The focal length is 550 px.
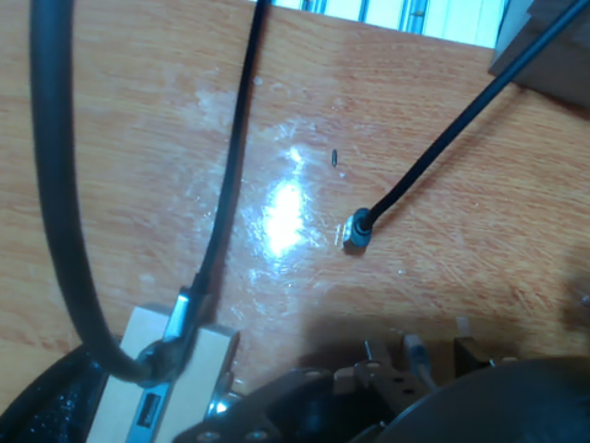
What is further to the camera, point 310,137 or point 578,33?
point 310,137

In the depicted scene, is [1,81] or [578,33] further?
[1,81]

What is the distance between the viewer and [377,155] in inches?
9.62

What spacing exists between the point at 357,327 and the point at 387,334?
0.044 feet

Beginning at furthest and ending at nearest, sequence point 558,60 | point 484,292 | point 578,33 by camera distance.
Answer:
point 484,292
point 558,60
point 578,33

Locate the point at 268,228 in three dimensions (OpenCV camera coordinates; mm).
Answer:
(-11, 3, 242)

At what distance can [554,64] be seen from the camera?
0.719ft

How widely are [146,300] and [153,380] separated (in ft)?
0.219

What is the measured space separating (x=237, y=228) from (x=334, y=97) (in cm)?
7.2

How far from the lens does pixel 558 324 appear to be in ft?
0.777

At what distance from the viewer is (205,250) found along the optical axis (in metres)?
0.241

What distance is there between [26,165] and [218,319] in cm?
10.5

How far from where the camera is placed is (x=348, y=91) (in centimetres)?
24.7

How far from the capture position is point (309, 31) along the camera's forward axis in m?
0.250

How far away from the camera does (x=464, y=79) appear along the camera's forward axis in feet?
0.812

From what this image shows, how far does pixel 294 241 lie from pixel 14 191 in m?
0.120

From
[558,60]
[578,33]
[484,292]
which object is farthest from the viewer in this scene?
[484,292]

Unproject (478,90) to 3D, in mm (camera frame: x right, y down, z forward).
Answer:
(83, -59, 247)

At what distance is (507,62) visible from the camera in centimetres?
23.3

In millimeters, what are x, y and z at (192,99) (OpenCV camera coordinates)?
(-45, -54, 248)

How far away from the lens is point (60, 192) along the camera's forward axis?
95 millimetres

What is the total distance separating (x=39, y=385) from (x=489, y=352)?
18.2 centimetres

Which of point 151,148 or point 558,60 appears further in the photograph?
point 151,148
